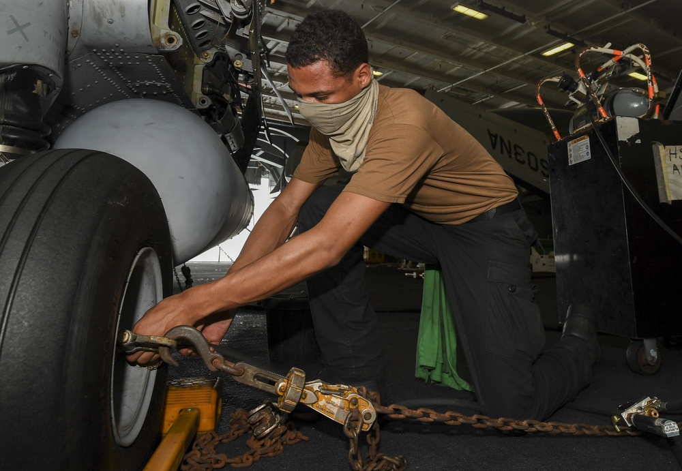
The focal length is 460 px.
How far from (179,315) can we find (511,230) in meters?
1.03

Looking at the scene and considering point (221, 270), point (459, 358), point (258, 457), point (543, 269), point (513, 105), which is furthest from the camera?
point (513, 105)

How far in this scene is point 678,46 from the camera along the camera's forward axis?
960cm

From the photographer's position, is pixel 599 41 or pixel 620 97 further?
pixel 599 41

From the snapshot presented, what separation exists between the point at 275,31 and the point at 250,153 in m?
7.49

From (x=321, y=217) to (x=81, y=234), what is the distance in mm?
879

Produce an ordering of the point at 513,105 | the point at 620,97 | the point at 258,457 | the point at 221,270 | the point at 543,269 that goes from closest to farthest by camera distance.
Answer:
the point at 258,457
the point at 620,97
the point at 543,269
the point at 221,270
the point at 513,105

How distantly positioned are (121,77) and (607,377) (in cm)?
220

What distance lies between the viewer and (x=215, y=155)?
1.49m

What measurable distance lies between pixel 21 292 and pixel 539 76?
12.5 m

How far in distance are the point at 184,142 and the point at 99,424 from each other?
86cm

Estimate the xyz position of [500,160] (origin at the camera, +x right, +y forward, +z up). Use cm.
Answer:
(203, 582, 95)

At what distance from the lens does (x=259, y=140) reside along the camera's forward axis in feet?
35.8

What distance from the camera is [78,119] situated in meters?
1.38

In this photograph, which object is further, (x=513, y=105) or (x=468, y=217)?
(x=513, y=105)

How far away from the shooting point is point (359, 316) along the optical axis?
1505mm

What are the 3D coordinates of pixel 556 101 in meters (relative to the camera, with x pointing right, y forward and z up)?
(6.18, 13.16, 3.86)

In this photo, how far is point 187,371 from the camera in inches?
73.4

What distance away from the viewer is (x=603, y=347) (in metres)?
2.43

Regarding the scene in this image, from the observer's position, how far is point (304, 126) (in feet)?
48.2

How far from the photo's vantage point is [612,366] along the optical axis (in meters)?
2.09

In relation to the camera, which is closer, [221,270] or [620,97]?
[620,97]

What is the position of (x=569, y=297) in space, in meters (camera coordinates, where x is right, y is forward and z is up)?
(1.13, 2.26, -0.31)
